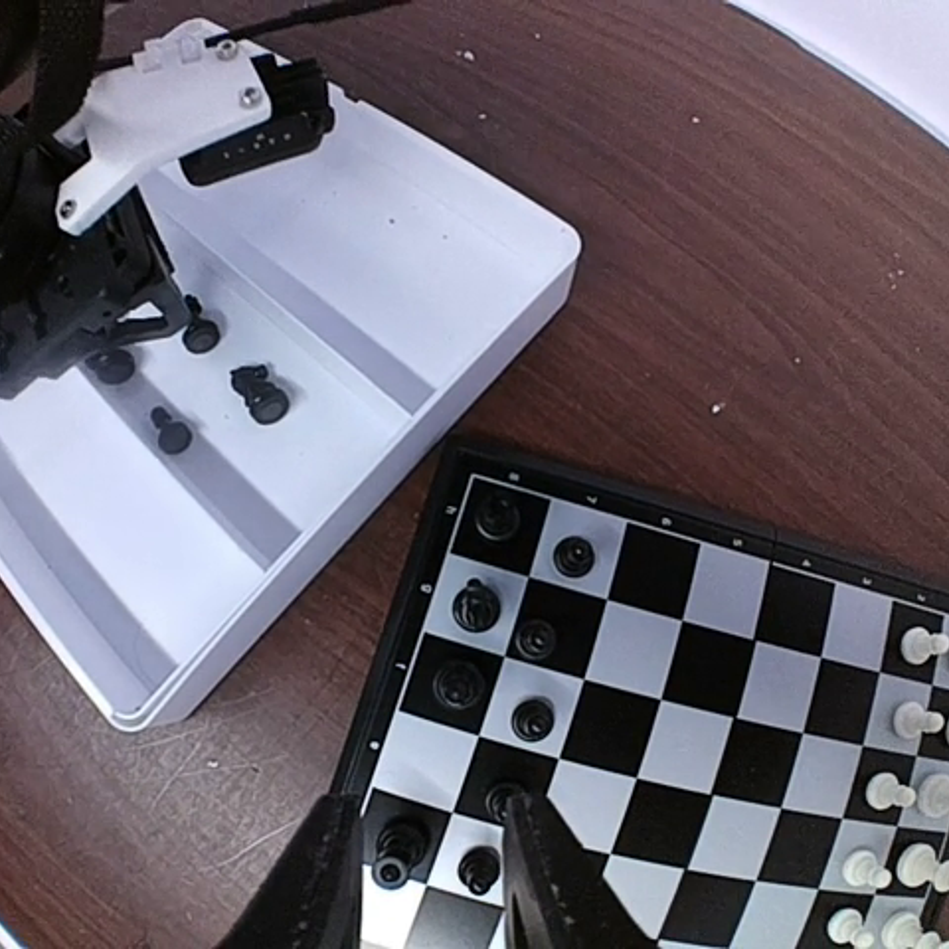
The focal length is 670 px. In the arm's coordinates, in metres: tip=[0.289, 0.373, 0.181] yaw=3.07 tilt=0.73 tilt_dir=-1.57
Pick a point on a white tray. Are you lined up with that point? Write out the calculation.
White tray: pixel (374, 267)
Where the gripper would land if it went straight down: (460, 741)
Offset right in the image ~ -0.033 m
Offset up in the image ~ 0.208 m
Image right, in the arm's axes = (cos(yaw), sin(yaw)) = (cos(3.07), sin(3.07)) = (-0.997, 0.072)
Image up, in the arm's axes = (-sin(yaw), cos(yaw)) = (-0.072, -0.997)
Move = offset right * image right + offset up * image up = -0.033 * (-0.997, 0.072) + 0.208 * (-0.072, -0.997) = (0.018, -0.210) m
Goal = tip + move = (0.289, 0.373) + (0.018, -0.210) = (0.307, 0.163) m
Length of the move = sqrt(0.018**2 + (-0.210)**2) = 0.211 m
Lined up (within 0.02 m)? 0.211 >= 0.02, so no
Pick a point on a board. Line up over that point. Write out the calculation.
Board: pixel (724, 677)
Where the gripper would land if it went straight down: (460, 741)
Offset right in the image ~ 0.103 m
Offset up in the image ~ 0.017 m
Image right, in the arm's axes = (cos(yaw), sin(yaw)) = (cos(3.07), sin(3.07)) = (-0.997, 0.072)
Image up, in the arm's axes = (-sin(yaw), cos(yaw)) = (-0.072, -0.997)
Move = offset right * image right + offset up * image up = 0.103 * (-0.997, 0.072) + 0.017 * (-0.072, -0.997) = (-0.104, -0.010) m
Goal = tip + move = (0.289, 0.373) + (-0.104, -0.010) = (0.185, 0.363) m
Length of the move = sqrt((-0.104)**2 + (-0.010)**2) = 0.104 m
Lined up before the move (within 0.02 m)? 0.104 >= 0.02, so no
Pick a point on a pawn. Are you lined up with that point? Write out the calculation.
Pawn: pixel (922, 643)
Where the gripper would land if it went straight down: (460, 741)
Offset right in the image ~ 0.197 m
Offset up in the image ~ 0.018 m
Image right, in the arm's axes = (cos(yaw), sin(yaw)) = (cos(3.07), sin(3.07)) = (-0.997, 0.072)
Image up, in the arm's axes = (-sin(yaw), cos(yaw)) = (-0.072, -0.997)
Move = offset right * image right + offset up * image up = 0.197 * (-0.997, 0.072) + 0.018 * (-0.072, -0.997) = (-0.198, -0.004) m
Goal = tip + move = (0.289, 0.373) + (-0.198, -0.004) = (0.091, 0.369) m
Length of the move = sqrt((-0.198)**2 + (-0.004)**2) = 0.198 m
Lined up (within 0.02 m)? 0.198 >= 0.02, so no
